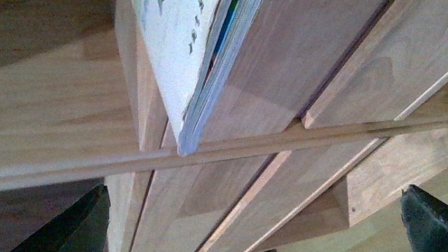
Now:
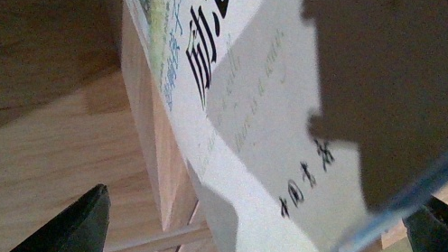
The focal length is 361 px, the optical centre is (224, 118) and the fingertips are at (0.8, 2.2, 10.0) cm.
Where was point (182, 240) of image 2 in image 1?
[155, 164]
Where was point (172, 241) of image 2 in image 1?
[148, 163]
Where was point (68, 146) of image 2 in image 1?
[67, 82]
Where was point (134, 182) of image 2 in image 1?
[119, 114]
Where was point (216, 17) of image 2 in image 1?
out of view
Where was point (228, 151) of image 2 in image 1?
[171, 32]
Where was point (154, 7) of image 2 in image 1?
out of view
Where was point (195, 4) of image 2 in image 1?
out of view
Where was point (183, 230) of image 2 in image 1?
[156, 154]
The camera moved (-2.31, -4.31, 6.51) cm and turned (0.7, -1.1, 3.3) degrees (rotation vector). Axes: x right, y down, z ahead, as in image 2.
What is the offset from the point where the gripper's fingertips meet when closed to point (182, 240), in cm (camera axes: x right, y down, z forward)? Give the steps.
In image 1: (155, 164)
Lens distortion: small
Corrected for the turn = (155, 164) rotated by (-0.7, 1.1, -3.3) degrees = (165, 172)
Parallax in y = 172 − 240 = -68 px
Pixels from centre = 172 − 118 = 54 px
Depth = (focal length × move down − pixels from centre × move ahead) / parallax = (361 × (-4.31) − 54 × 6.51) / (-68) = (-1555.91 − 351.54) / (-68) = -1907.45 / (-68) = 28.1 cm
Right of the camera = (x − centre x) × depth / focal length = (182 − 224) × 28.1 / 361 = -3.3 cm
Down from the camera = (y − centre y) × depth / focal length = (240 − 118) × 28.1 / 361 = 9.5 cm
From the fingertips = (right, down, depth) − fingertips = (-3.3, 9.5, 28.1) − (0.8, 2.2, 10.0) = (-4.1, 7.3, 18.1) cm
Between the fingers? no
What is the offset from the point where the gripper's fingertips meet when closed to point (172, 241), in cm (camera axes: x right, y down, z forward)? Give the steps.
In image 1: (148, 163)
Lens distortion: small
Corrected for the turn = (148, 163) rotated by (-0.7, 1.1, -3.3) degrees = (158, 171)
Parallax in y = 171 − 241 = -70 px
Pixels from centre = 171 − 118 = 53 px
Depth = (focal length × move down − pixels from centre × move ahead) / parallax = (361 × (-4.31) − 53 × 6.51) / (-70) = (-1555.91 − 345.03) / (-70) = -1900.94 / (-70) = 27.2 cm
Right of the camera = (x − centre x) × depth / focal length = (172 − 224) × 27.2 / 361 = -3.9 cm
Down from the camera = (y − centre y) × depth / focal length = (241 − 118) × 27.2 / 361 = 9.3 cm
From the fingertips = (right, down, depth) − fingertips = (-3.9, 9.3, 27.2) − (0.8, 2.2, 10.0) = (-4.7, 7.1, 17.2) cm
Between the fingers? no
